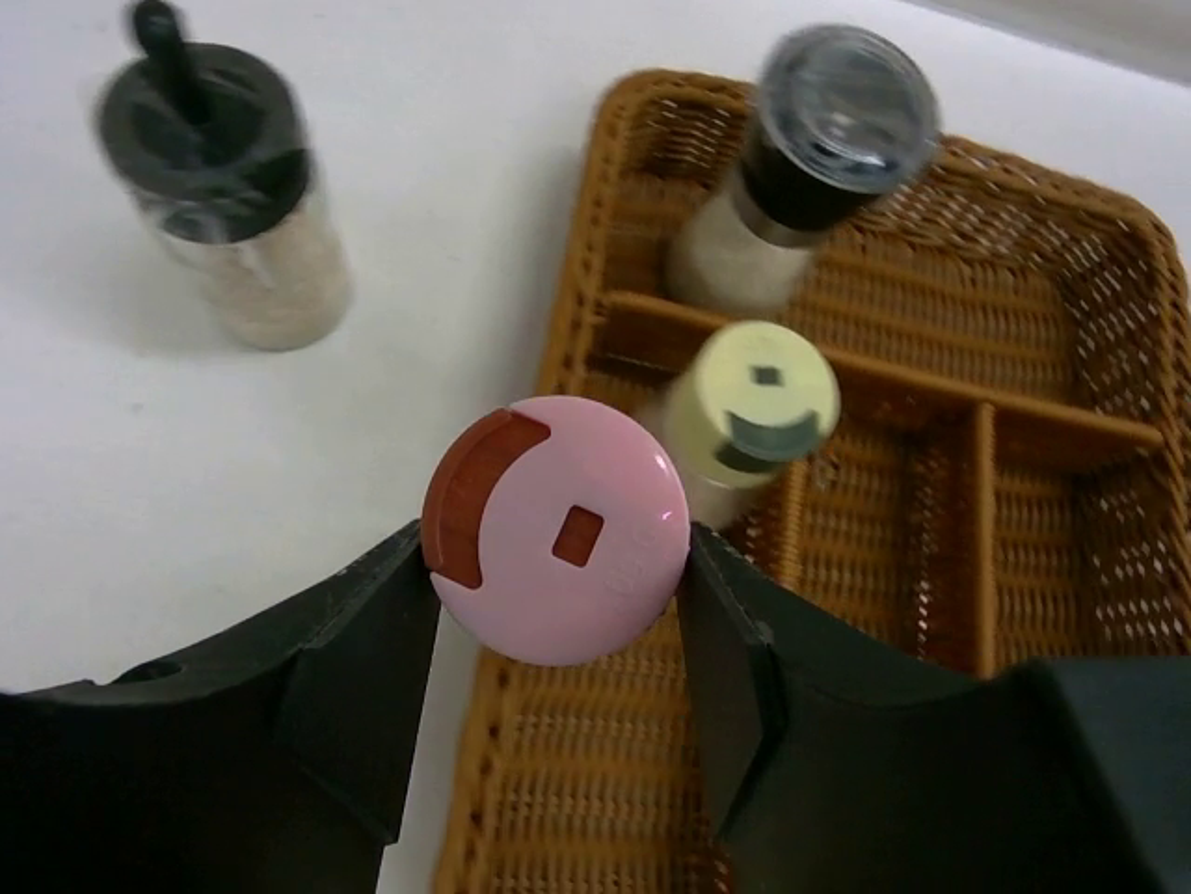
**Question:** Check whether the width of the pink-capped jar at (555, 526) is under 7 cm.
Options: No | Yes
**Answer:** Yes

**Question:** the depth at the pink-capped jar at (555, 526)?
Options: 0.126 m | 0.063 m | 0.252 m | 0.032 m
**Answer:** 0.126 m

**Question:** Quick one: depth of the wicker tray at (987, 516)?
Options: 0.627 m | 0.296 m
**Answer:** 0.296 m

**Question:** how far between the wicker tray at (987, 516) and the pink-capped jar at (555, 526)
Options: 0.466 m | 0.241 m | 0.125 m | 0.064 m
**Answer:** 0.241 m

